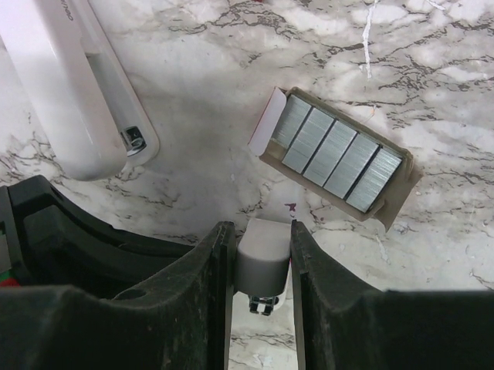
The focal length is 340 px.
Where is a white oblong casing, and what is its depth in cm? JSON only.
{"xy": [35, 22], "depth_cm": 14.7}
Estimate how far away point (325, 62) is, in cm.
16.7
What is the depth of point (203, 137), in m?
0.193
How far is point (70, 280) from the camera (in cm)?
11.6
